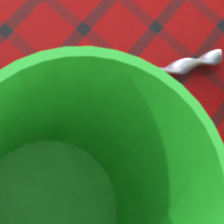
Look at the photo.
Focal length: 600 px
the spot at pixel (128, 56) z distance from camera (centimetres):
18.0
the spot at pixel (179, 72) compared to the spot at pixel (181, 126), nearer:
spot at pixel (181, 126)
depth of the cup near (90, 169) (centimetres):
25.0
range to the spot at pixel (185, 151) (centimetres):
19.6
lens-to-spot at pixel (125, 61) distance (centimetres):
18.0
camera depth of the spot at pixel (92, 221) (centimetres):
24.6
